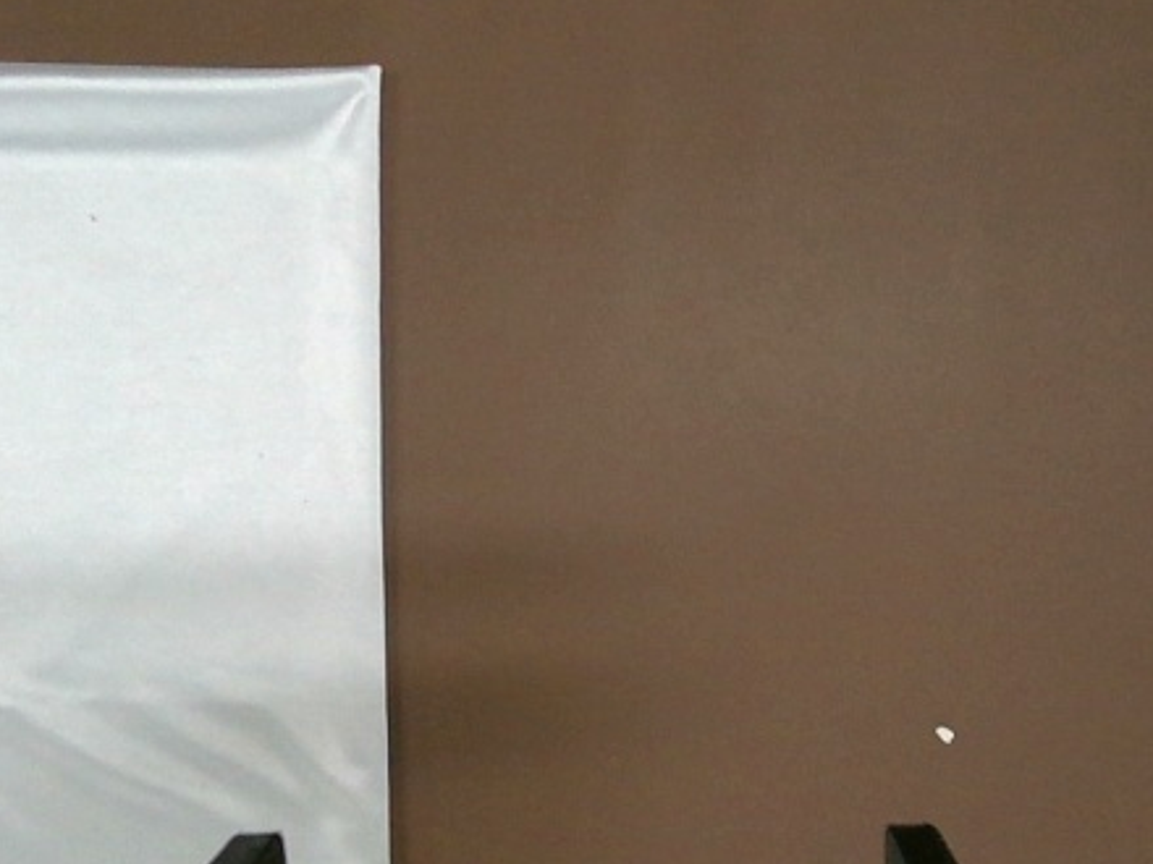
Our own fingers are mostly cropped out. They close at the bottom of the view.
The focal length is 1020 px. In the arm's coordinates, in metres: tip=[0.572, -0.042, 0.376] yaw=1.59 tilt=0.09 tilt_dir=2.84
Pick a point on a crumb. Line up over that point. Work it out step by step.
Crumb: pixel (944, 734)
Going straight down, the gripper lands at: (610, 564)
Offset right in the picture: about 0.182 m
Offset up in the picture: about -0.098 m
Picture right, in the arm's axes = (cos(yaw), sin(yaw)) = (cos(1.59), sin(1.59)) = (-0.019, 1.000)
Picture up, in the arm's axes = (-sin(yaw), cos(yaw)) = (-1.000, -0.019)
Move = offset right * picture right + offset up * picture up = 0.182 * (-0.019, 1.000) + (-0.098) * (-1.000, -0.019) = (0.095, 0.184) m
New position = tip + move = (0.572, -0.042) + (0.095, 0.184) = (0.667, 0.142) m
Length of the move = sqrt(0.095^2 + 0.184^2) = 0.207 m
Already lined up (within 0.02 m)? 0.207 >= 0.02, so no
